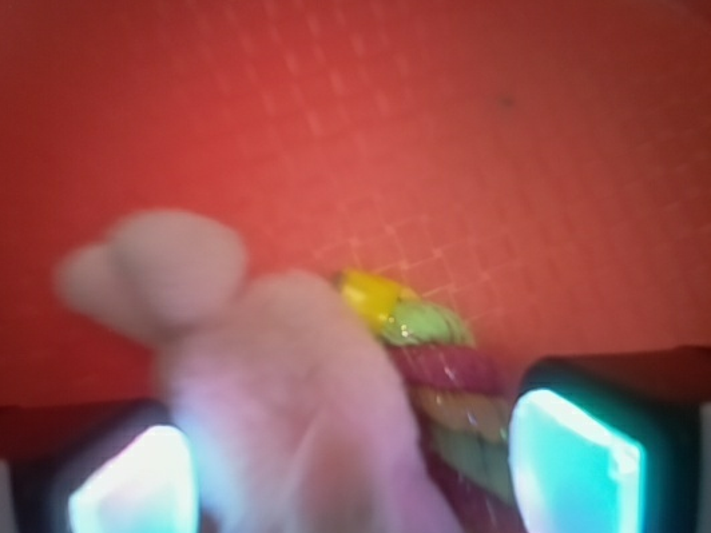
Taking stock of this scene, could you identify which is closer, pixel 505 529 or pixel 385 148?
pixel 505 529

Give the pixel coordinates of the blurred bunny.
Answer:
[293, 400]

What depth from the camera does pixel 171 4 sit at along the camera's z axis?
99mm

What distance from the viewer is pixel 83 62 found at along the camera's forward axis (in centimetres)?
9.5

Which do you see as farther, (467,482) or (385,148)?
(385,148)

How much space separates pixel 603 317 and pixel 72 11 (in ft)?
0.46

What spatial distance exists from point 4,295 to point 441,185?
95 millimetres

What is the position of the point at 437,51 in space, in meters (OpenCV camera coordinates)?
(0.019, -0.051, 0.102)

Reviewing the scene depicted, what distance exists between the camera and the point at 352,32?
10.1 cm

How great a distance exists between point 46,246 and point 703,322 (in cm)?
14.7

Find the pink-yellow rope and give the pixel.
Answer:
(440,392)

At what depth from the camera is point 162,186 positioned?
9.2cm

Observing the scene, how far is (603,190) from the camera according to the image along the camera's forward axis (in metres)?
0.10

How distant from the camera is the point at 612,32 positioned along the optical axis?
0.354 ft

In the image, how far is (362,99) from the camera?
9.9cm

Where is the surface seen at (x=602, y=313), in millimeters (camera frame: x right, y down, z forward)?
(55, 10, 96)

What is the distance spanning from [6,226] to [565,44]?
135mm

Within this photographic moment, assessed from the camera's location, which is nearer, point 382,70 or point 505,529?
point 505,529

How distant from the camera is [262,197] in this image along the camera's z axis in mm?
93
